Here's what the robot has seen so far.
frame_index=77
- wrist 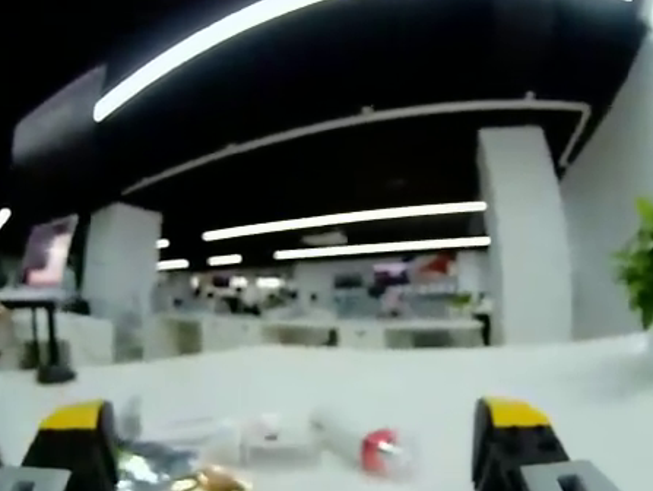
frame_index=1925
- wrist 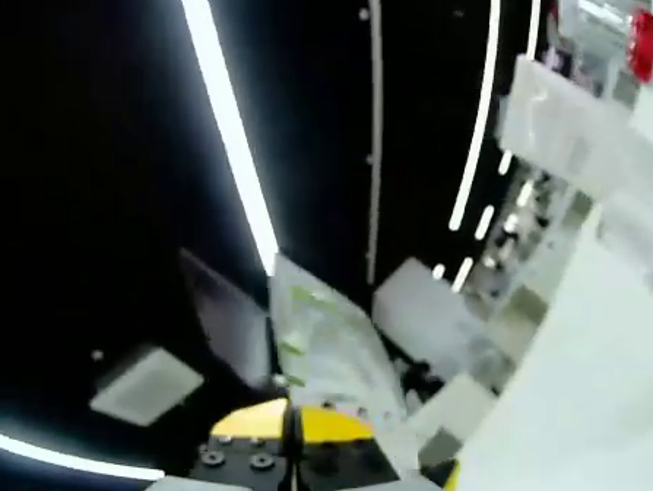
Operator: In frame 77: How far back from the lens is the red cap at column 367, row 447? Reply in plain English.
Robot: Judging by eye, the red cap at column 367, row 447 is 0.26 m from the camera.
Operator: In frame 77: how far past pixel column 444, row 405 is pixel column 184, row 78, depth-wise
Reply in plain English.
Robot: The distance from the camera to pixel column 184, row 78 exceeds that to pixel column 444, row 405 by 1.91 m.
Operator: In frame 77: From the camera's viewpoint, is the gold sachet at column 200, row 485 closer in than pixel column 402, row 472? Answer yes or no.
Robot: Yes.
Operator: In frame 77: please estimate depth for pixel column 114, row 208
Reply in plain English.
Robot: Seen from the camera, pixel column 114, row 208 lies at a depth of 4.06 m.
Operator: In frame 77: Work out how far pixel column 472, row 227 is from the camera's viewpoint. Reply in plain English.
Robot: The scene depth at pixel column 472, row 227 is 4.64 m.
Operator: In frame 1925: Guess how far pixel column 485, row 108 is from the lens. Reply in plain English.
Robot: The camera is separated from pixel column 485, row 108 by 4.01 m.
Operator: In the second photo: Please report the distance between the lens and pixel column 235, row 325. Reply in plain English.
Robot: Pixel column 235, row 325 appears at a camera distance of 0.89 m.
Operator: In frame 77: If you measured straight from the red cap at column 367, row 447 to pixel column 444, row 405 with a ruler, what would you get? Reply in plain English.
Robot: Going straight from the red cap at column 367, row 447 to pixel column 444, row 405 covers 0.26 m.
